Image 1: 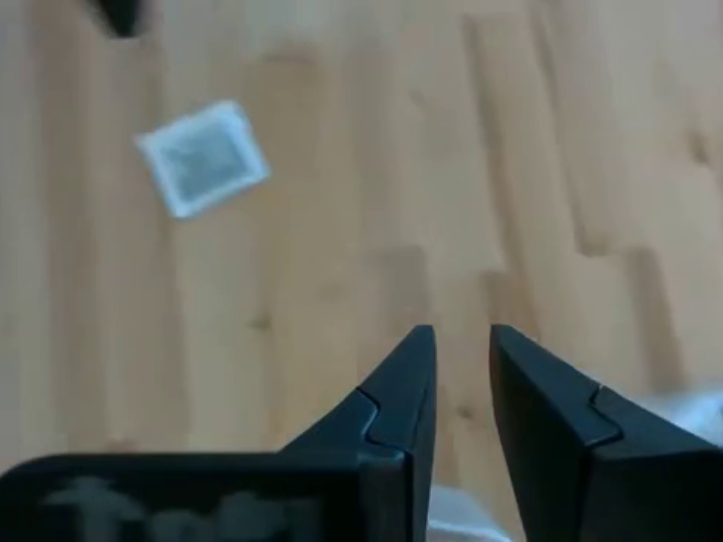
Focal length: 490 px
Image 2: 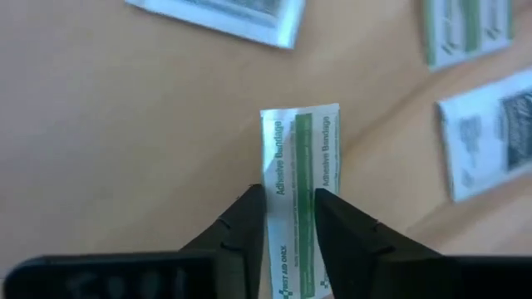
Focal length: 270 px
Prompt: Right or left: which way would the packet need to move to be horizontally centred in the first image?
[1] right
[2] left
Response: 1

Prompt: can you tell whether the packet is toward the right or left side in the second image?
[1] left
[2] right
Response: 2

